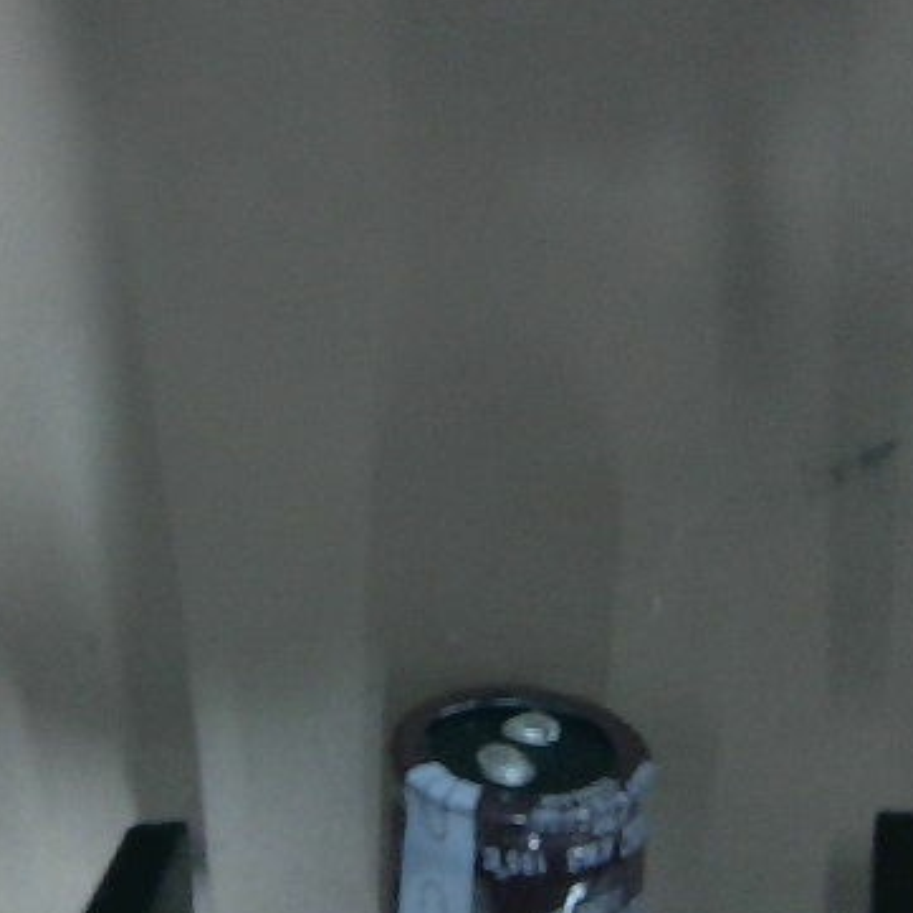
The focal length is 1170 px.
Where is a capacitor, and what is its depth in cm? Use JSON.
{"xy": [522, 780], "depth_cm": 13.2}
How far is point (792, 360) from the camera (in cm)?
14.2
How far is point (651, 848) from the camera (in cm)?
15.8
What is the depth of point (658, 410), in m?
0.143
